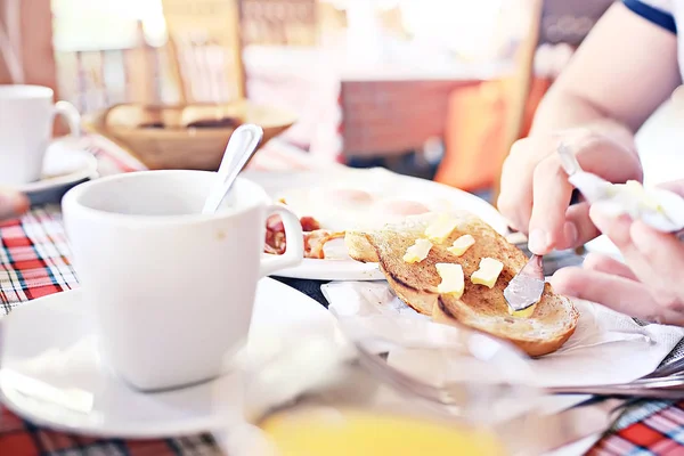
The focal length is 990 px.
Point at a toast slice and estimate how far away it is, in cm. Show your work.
Pixel: (473, 296)
Opposite edges: (348, 233), (571, 333)
Size in the image = sqrt((571 - 348)**2 + (333 - 233)**2) = 244 px
Actual size ~ 13.5 cm
Distance = focal length * actual size / size in the image = 990 * 13.5 / 244 = 54.8 cm
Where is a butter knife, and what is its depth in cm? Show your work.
Pixel: (535, 265)
Opposite edges: (516, 311), (573, 155)
Size in the image = sqrt((573 - 516)**2 + (311 - 155)**2) = 166 px
Actual size ~ 9.3 cm
Distance = focal length * actual size / size in the image = 990 * 9.3 / 166 = 55.5 cm
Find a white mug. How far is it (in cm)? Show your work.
Pixel: (171, 270)
Opposite edges: (160, 389), (180, 170)
Size in the image = sqrt((180 - 160)**2 + (389 - 170)**2) = 220 px
Actual size ~ 10.2 cm
Distance = focal length * actual size / size in the image = 990 * 10.2 / 220 = 45.9 cm
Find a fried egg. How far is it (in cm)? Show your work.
Pixel: (350, 206)
Opposite edges: (278, 197), (429, 211)
Size in the image = sqrt((429 - 278)**2 + (211 - 197)**2) = 152 px
Actual size ~ 10.9 cm
Distance = focal length * actual size / size in the image = 990 * 10.9 / 152 = 71.0 cm
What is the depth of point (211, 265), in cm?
45.2
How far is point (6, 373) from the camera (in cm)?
45.6
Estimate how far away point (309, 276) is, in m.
0.565
